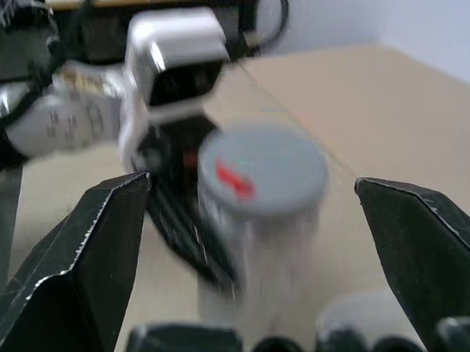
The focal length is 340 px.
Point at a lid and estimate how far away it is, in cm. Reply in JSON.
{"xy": [262, 169], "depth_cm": 13.0}
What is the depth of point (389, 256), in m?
0.09
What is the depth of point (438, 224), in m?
0.07
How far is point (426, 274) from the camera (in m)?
0.07
